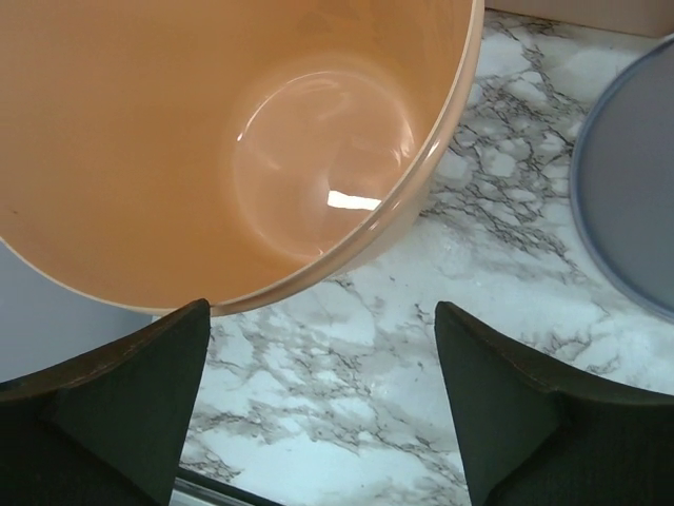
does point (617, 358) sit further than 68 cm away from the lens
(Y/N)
N
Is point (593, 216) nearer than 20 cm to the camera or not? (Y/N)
N
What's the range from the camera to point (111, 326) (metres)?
around 0.421 m
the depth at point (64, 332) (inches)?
around 14.5 in
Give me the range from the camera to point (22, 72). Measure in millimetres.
around 212 mm
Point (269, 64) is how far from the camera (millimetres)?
around 317 mm
